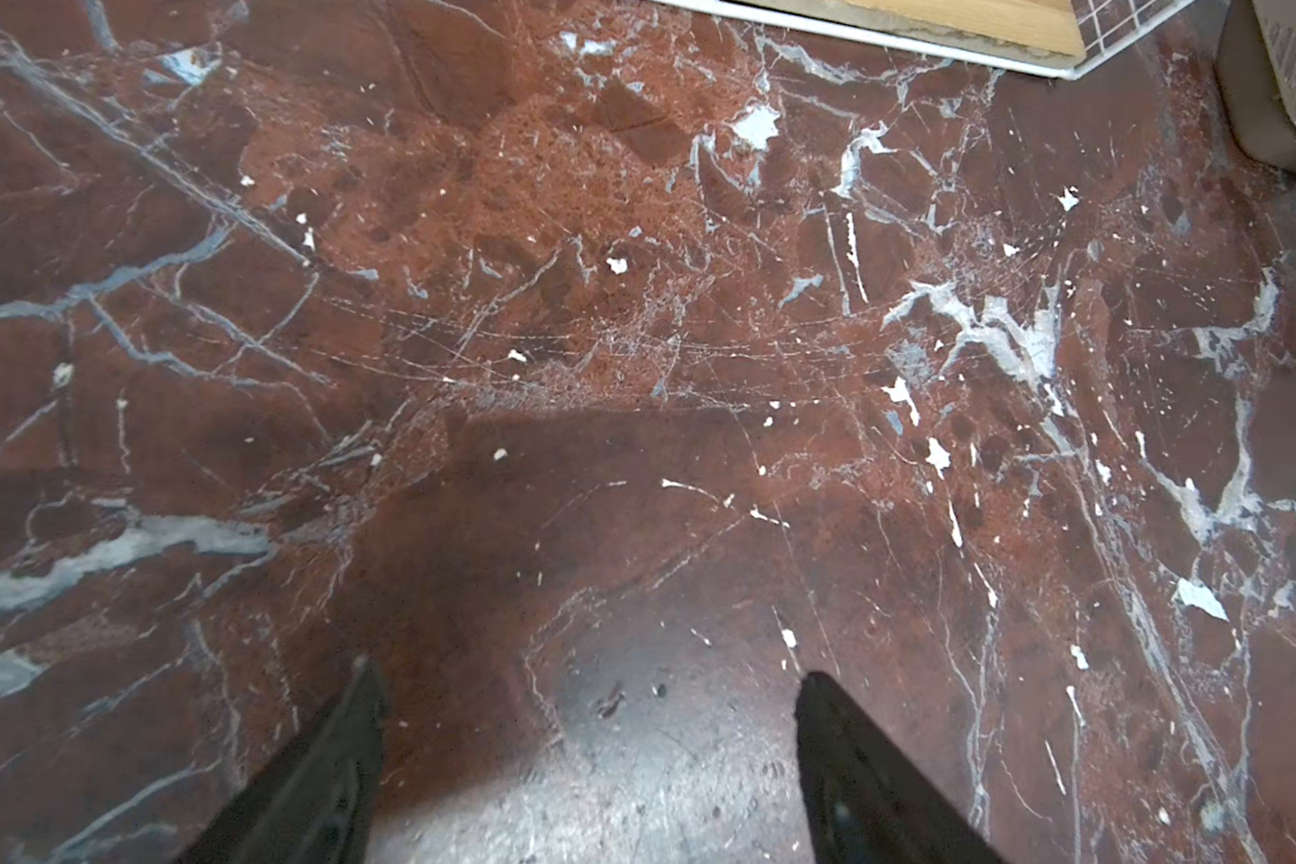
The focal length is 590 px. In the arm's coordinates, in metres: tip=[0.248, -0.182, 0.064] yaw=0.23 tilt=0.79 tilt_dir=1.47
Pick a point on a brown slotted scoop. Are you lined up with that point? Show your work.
Brown slotted scoop: pixel (1275, 101)
Going straight down, the gripper lands at: (510, 654)
Offset right in the image ≈ 0.378 m
Offset up in the image ≈ 0.225 m
Image right, in the arm's axes = (cos(yaw), sin(yaw)) = (cos(0.23), sin(0.23)) = (0.974, 0.228)
Image up, in the arm's axes = (-sin(yaw), cos(yaw)) = (-0.228, 0.974)
Move = offset right × image right + offset up × image up = 0.378 × (0.974, 0.228) + 0.225 × (-0.228, 0.974) = (0.317, 0.305) m
Goal = tip + move = (0.248, -0.182) + (0.317, 0.305) = (0.565, 0.123) m
Length of the move = √(0.317² + 0.305²) = 0.440 m
Lined up (within 0.02 m)? 0.440 ≥ 0.02, so no
